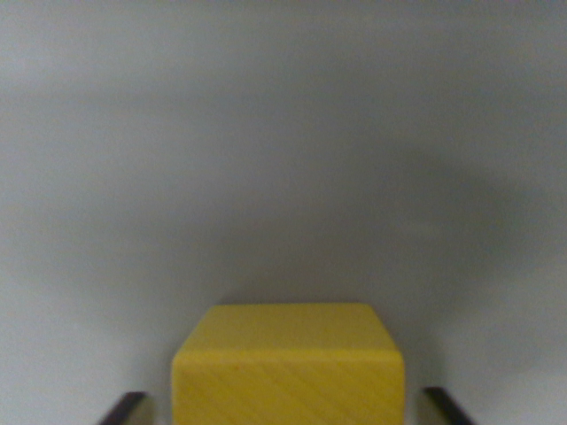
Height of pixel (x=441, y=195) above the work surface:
0.0 centimetres.
